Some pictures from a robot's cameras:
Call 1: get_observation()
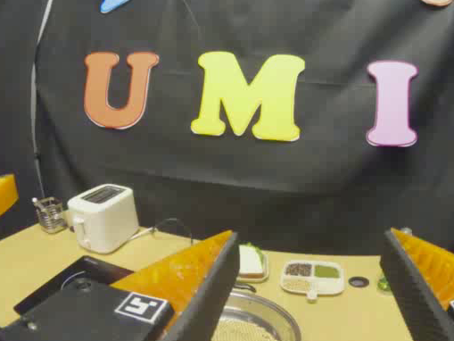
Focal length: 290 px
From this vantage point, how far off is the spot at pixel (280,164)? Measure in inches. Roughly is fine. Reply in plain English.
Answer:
Its depth is about 36 inches.
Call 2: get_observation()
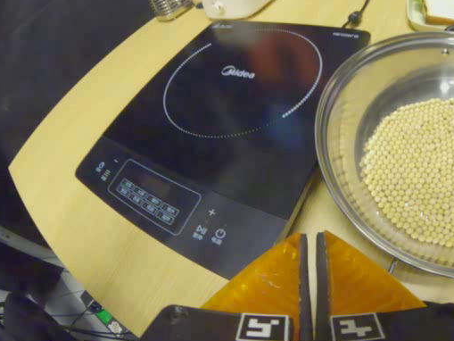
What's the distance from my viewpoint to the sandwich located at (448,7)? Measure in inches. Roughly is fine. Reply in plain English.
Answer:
Roughly 11 inches from the viewpoint.
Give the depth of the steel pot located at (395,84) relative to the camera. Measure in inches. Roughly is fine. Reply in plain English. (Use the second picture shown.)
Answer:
Around 10 inches.
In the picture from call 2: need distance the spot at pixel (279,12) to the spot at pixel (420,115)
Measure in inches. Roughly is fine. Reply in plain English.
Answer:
Just about 15 inches.
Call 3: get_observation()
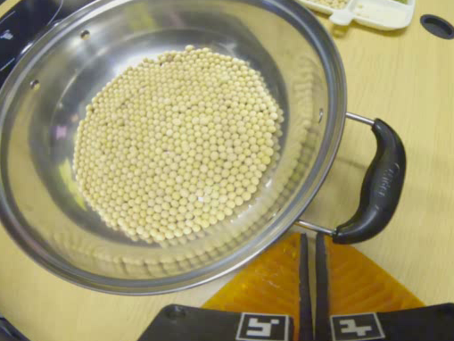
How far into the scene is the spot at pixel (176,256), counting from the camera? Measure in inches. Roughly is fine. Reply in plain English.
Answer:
Around 7 inches.
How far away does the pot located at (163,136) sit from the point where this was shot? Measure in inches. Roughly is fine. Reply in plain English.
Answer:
9 inches or so.
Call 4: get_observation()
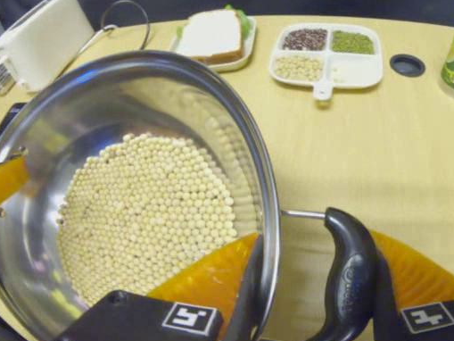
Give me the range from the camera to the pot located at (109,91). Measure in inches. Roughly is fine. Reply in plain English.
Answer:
9 inches, roughly.
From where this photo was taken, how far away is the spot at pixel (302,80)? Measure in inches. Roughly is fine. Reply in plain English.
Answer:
Estimated at 14 inches.
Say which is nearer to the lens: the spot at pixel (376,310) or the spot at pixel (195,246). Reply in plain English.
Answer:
That would be the spot at pixel (376,310).
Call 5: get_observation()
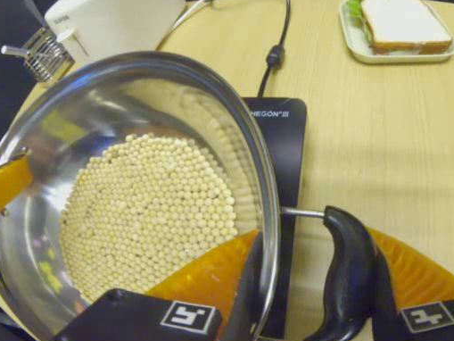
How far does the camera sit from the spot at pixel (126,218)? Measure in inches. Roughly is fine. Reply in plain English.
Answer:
9 inches from the camera.
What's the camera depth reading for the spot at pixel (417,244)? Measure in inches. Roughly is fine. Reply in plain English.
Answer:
I'd say 8 inches.
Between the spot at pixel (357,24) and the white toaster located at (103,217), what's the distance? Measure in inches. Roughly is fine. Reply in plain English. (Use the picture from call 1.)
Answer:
About 41 inches, straight-line.
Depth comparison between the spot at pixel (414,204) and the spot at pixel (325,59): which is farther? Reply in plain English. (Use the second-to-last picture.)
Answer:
That would be the spot at pixel (325,59).
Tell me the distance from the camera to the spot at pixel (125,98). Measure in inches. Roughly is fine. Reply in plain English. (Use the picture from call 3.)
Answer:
I'd estimate 10 inches.
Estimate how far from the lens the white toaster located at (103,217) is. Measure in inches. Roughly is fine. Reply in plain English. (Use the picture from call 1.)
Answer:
It's about 29 inches away.
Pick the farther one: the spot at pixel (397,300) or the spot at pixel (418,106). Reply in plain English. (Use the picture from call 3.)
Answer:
The spot at pixel (418,106) is more distant.
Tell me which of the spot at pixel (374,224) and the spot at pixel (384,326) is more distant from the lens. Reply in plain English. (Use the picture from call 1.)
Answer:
I'd go with the spot at pixel (374,224).
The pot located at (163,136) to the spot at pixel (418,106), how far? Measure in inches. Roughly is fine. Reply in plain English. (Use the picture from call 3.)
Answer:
Approximately 9 inches.
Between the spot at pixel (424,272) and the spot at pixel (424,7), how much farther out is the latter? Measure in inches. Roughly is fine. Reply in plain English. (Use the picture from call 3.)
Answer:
The gap is 4 inches.
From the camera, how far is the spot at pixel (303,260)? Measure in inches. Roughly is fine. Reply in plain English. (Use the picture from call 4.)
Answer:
Depth: 10 inches.
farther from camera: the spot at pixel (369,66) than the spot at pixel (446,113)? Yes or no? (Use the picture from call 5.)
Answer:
yes
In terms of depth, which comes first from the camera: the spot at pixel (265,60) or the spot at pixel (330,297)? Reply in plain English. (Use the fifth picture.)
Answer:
Pretty sure it's the spot at pixel (330,297).
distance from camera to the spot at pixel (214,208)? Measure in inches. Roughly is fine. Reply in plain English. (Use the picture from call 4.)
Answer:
Approximately 8 inches.
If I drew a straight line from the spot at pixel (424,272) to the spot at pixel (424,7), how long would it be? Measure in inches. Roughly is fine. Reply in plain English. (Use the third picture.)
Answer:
Roughly 16 inches.
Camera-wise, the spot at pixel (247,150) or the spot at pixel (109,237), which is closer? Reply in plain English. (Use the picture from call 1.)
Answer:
Pretty sure it's the spot at pixel (109,237).
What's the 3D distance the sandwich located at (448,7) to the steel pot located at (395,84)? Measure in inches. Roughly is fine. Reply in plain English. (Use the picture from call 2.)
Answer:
Straight line: 10 inches.
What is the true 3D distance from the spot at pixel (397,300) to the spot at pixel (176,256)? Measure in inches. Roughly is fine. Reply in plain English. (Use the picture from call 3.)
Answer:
It comes to 5 inches.
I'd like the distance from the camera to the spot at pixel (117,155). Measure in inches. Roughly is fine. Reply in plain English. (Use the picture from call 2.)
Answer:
12 inches, roughly.
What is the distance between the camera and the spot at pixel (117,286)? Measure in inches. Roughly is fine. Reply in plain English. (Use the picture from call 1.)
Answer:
It's 4 inches away.
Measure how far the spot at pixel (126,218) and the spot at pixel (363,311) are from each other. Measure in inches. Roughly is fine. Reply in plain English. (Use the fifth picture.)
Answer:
Close to 7 inches.
